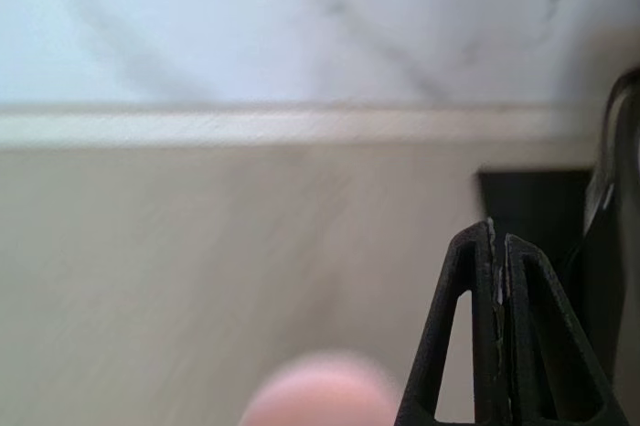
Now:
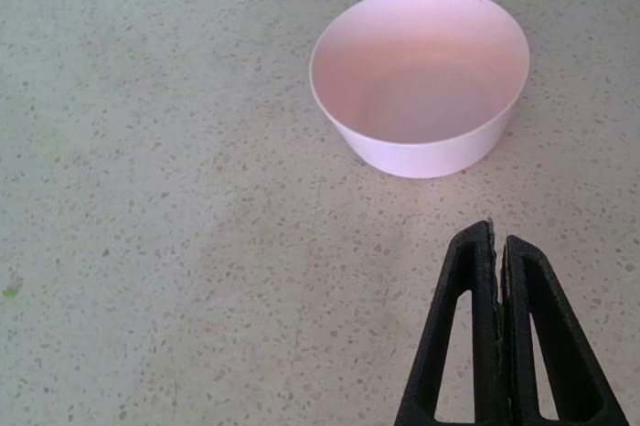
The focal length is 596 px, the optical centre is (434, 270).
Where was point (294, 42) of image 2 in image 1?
[226, 375]
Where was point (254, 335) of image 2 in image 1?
out of view
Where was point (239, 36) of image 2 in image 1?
[177, 369]
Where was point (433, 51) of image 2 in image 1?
[342, 393]
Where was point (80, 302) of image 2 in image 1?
out of view
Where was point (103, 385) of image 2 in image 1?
out of view
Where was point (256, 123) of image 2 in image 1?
out of view
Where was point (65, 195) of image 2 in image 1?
out of view
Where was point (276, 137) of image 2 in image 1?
out of view
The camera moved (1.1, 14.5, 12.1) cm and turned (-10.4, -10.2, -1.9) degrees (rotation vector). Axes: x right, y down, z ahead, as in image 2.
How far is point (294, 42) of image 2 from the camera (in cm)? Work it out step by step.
Same point in image 1: (226, 375)
Lens distortion: small
Without the rotation = (226, 375) rotated by (10.4, 10.2, 1.9) degrees = (340, 259)
Disparity in y = 259 - 42 = 217 px
Pixels from centre = 259 - 270 = -11 px
Depth = (focal length · move down - pixels from centre · move ahead) / disparity = (596 · 14.5 - (-11) · 12.1) / 217 = (8642 - (-133.1)) / 217 = 8775.1 / 217 = 40.4 cm
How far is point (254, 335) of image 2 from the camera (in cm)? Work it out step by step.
Same point in image 1: out of view, so can't triangulate
Depth ≈ 30.0 cm
